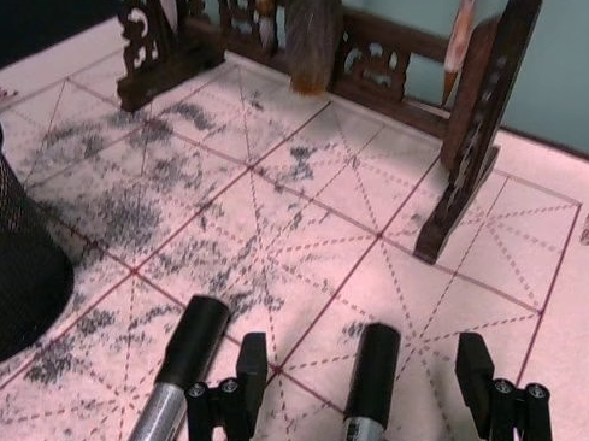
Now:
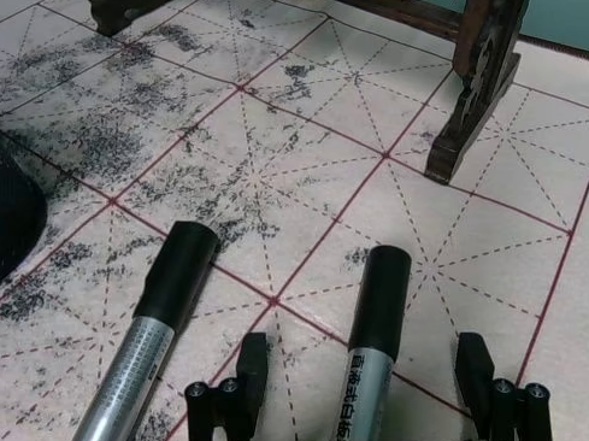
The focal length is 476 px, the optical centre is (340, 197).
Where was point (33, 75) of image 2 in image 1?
[62, 147]
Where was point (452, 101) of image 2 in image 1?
[439, 188]
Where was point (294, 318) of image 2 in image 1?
[296, 387]
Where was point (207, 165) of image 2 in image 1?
[220, 240]
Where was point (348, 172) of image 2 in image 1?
[346, 251]
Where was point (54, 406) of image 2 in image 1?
out of view
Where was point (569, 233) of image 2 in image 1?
[539, 313]
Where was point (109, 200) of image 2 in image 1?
[130, 270]
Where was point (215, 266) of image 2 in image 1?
[226, 336]
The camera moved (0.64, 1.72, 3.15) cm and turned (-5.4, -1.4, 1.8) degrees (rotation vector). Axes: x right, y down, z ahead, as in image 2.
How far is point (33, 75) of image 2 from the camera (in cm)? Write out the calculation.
In image 1: (62, 147)
Lens distortion: small
With the camera's turn undone = (62, 147) rotated by (5.4, 1.4, -1.8) degrees = (72, 111)
Shift in x = 72 - 33 = 39 px
Pixels from centre = 72 - 340 = -268 px
Depth = (focal length · move right - pixels from centre · move ahead) / shift = (476 · 0.64 - (-268) · 3.15) / 39 = (304.64 - (-844.2)) / 39 = 1148.84 / 39 = 29.5 cm
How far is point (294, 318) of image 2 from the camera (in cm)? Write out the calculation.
In image 1: (296, 387)
Lens distortion: small
With the camera's turn undone = (296, 387) rotated by (5.4, 1.4, -1.8) degrees = (314, 338)
Shift in x = 314 - 294 = 20 px
Pixels from centre = 314 - 340 = -26 px
Depth = (focal length · move right - pixels from centre · move ahead) / shift = (476 · 0.64 - (-26) · 3.15) / 20 = (304.64 - (-81.9)) / 20 = 386.54 / 20 = 19.3 cm
